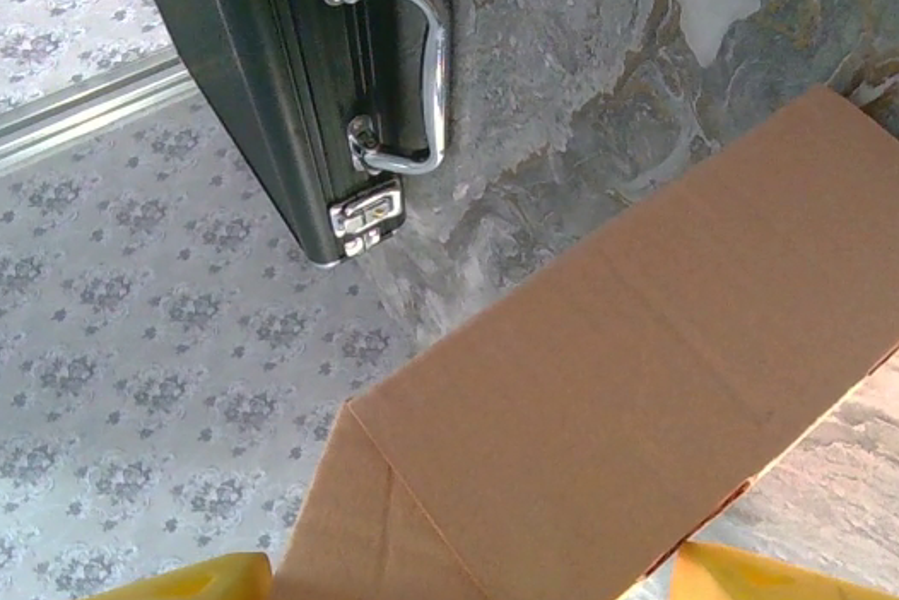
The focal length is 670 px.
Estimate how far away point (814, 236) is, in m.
0.10
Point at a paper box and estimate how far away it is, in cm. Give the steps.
Location: (523, 472)
Edges: (490, 308), (689, 533)
Size in the image = √((689 - 490)² + (533 - 308)²) = 300 px
Actual size ≈ 4.0 cm
Distance from the camera = focal length · actual size / size in the image = 670 · 4.0 / 300 = 8.9 cm
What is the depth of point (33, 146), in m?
0.67
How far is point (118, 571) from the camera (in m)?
0.60
